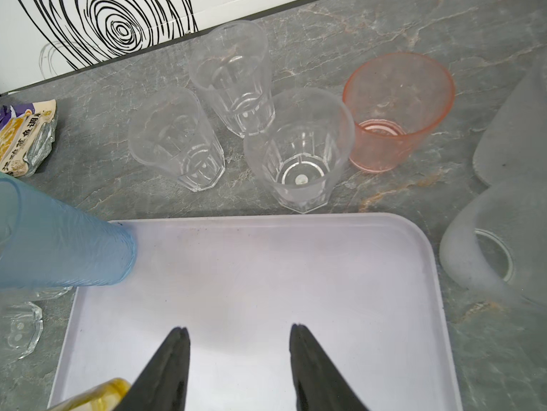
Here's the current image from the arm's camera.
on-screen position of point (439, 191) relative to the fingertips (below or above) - above
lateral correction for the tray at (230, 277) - left
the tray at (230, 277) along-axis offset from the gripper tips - 134 mm
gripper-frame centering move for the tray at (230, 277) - left 11 mm; down 95 mm
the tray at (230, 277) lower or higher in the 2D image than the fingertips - higher
